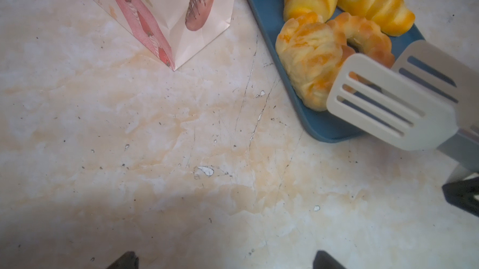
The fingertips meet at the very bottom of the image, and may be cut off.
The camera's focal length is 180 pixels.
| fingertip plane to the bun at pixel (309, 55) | 166mm |
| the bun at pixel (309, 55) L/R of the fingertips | right |
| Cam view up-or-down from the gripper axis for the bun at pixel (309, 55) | up |
